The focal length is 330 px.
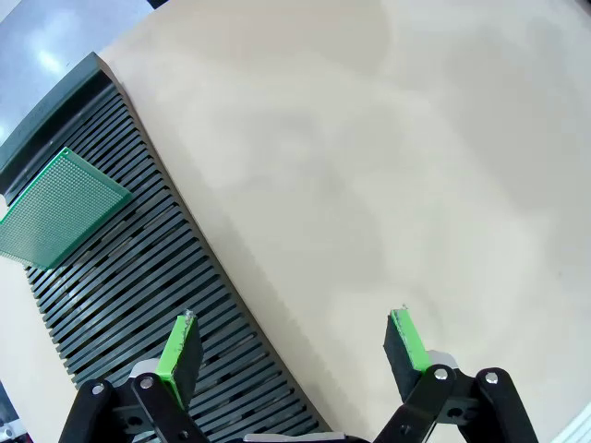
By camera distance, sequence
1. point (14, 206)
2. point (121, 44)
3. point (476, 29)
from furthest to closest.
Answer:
1. point (121, 44)
2. point (476, 29)
3. point (14, 206)

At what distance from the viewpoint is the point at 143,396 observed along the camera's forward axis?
8.4 centimetres

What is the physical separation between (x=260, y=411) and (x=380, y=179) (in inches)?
7.61

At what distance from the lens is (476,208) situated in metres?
0.239

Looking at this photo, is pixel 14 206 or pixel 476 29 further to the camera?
pixel 476 29

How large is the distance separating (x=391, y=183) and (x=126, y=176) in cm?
21.2

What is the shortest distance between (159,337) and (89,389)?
0.499 feet

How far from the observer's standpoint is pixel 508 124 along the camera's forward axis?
0.804 ft

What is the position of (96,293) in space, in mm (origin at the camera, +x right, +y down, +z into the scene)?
(-163, 55, 237)

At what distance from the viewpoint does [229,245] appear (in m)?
0.253

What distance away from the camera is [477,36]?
0.259 meters

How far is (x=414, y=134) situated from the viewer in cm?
25.2

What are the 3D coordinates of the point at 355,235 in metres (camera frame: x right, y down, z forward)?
(0.045, 0.007, 0.245)

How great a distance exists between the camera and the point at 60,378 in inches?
9.63

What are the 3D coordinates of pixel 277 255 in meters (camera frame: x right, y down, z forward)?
(-0.013, 0.021, 0.249)

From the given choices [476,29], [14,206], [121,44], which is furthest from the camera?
[121,44]

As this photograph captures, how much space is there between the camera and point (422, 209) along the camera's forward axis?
0.797 feet

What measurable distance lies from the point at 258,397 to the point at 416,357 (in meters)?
0.150

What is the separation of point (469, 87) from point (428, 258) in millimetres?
159

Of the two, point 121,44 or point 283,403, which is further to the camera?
point 121,44

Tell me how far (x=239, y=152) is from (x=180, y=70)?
11.1cm

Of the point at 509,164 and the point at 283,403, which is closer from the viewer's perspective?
the point at 283,403

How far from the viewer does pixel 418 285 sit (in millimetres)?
236
